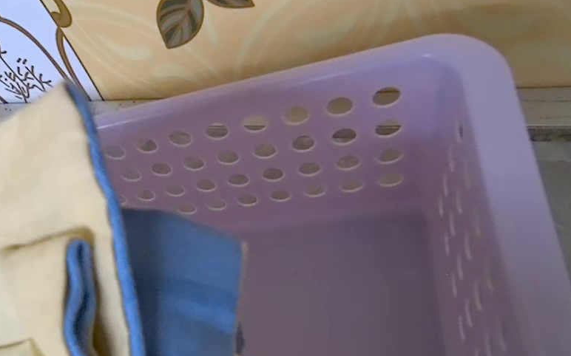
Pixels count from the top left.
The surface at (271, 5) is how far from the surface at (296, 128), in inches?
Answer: Close to 3.3 in.
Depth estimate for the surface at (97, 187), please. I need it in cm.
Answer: 9.2 cm, roughly.
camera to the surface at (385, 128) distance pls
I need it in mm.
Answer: Depth: 199 mm.
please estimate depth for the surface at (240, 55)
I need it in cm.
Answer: Somewhere near 28.2 cm.
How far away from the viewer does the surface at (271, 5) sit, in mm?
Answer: About 255 mm from the camera.
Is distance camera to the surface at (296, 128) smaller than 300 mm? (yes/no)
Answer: yes
